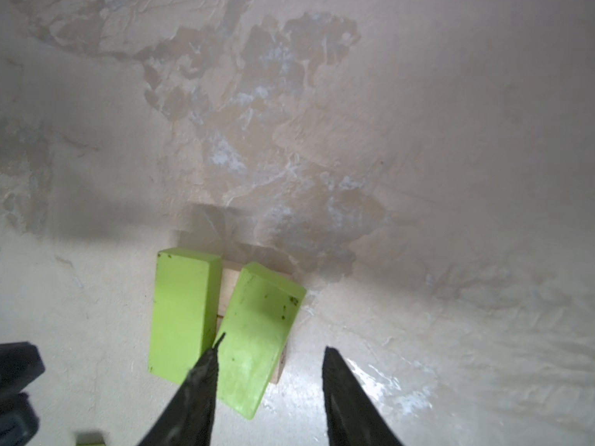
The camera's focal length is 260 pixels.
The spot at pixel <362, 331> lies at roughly 137 millimeters from the camera.
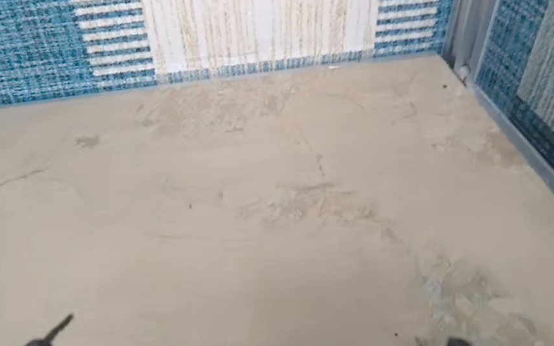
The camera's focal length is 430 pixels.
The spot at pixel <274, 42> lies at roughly 485 millimeters from the camera.
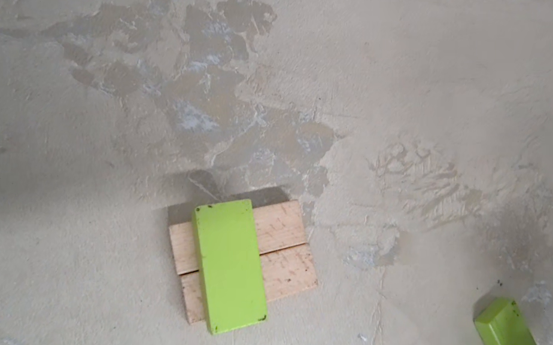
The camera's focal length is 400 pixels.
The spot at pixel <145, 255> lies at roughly 221 millimeters from the camera.
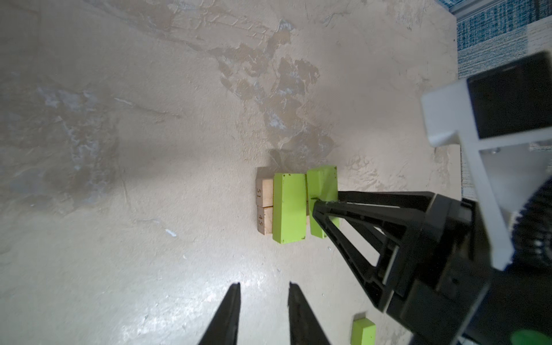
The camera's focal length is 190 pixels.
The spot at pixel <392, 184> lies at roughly 322 millimeters from the camera.
